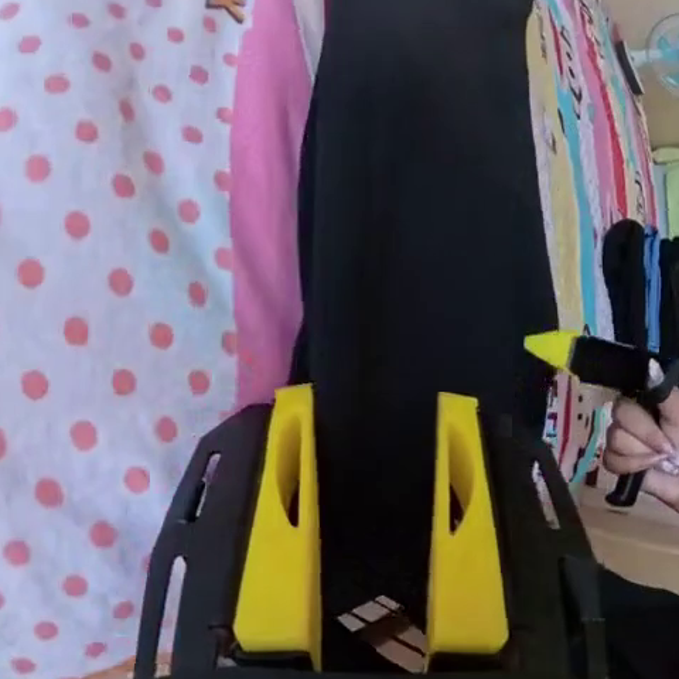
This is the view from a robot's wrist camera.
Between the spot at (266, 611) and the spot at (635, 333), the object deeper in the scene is the spot at (635, 333).
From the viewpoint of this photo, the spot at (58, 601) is 0.10 metres away.
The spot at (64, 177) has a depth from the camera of 0.11 metres.
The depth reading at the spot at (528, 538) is 0.07 metres.
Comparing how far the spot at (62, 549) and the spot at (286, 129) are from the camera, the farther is the spot at (286, 129).
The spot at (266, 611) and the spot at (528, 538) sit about 0.05 metres from each other.
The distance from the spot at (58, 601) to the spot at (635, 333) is 0.76 metres.
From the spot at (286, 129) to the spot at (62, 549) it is 0.20 metres.
